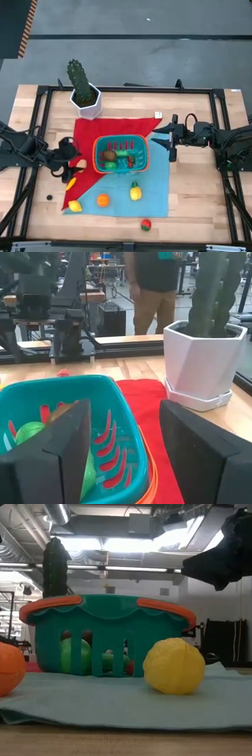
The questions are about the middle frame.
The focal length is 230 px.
From the camera's point of view, is the surface at <95, 292> or the surface at <20, 321> farther away?
1: the surface at <20, 321>
2: the surface at <95, 292>
2: the surface at <95, 292>

From the camera's point of view, is the surface at <52, 294> or the surface at <123, 309> farther away?
1: the surface at <123, 309>
2: the surface at <52, 294>
1: the surface at <123, 309>

From the camera's point of view, is the surface at <66, 470> or the surface at <7, 269> farther away?
1: the surface at <66, 470>
2: the surface at <7, 269>
2: the surface at <7, 269>

Kindly provide the distance between the surface at <150, 418> and the surface at <95, 292>.
1: 78.0 cm
2: 52.0 cm
3: 117.1 cm
4: 175.8 cm
4: 175.8 cm

Has the surface at <150, 418> got more than 80 cm of space between it and the camera?
1: No
2: Yes
1: No

Length of the straight line joining the surface at <66, 470> and the surface at <52, 294>?
1: 19.0 cm
2: 38.4 cm
2: 38.4 cm

